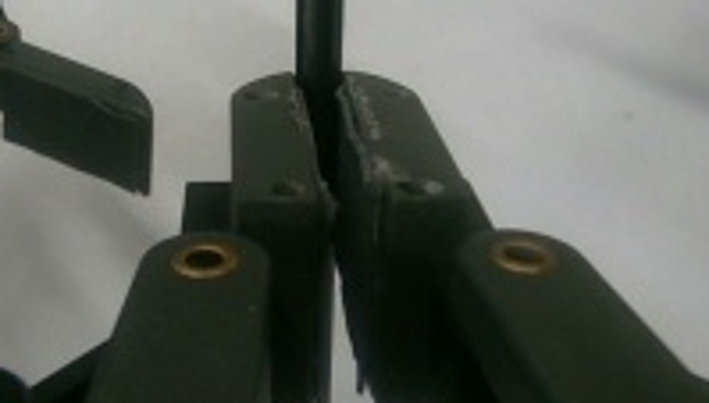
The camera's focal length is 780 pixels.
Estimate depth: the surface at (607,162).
19.9 cm.
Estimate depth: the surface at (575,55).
21.5 cm.
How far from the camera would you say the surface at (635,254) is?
18.7 cm.
